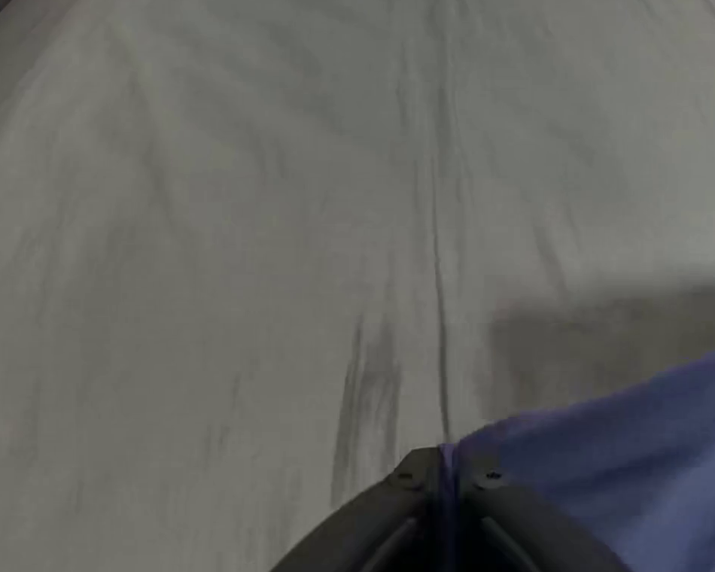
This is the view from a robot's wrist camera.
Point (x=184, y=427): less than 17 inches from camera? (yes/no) yes
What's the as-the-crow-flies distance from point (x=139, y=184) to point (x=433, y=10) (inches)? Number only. 11.8
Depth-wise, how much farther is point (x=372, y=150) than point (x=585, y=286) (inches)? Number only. 1.4
